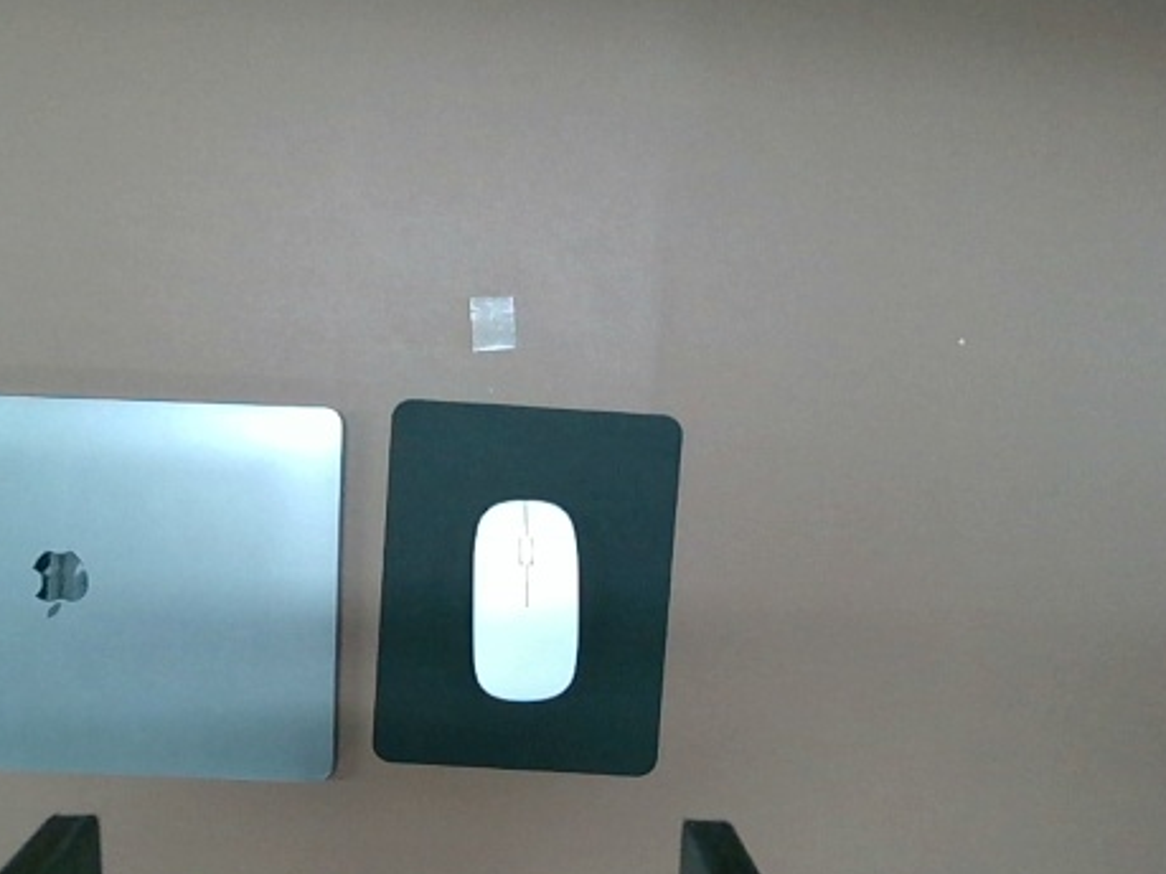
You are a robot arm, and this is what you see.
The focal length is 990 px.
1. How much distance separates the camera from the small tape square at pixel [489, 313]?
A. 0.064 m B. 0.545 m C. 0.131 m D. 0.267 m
B. 0.545 m
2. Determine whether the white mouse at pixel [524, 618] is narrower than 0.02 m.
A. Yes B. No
B. No
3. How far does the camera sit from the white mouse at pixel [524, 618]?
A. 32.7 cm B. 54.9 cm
B. 54.9 cm
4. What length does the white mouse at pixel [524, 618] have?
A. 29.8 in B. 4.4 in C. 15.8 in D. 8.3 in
B. 4.4 in
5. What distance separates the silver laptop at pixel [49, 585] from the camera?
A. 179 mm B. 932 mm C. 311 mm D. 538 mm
D. 538 mm
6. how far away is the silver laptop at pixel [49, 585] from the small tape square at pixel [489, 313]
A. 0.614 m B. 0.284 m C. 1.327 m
B. 0.284 m
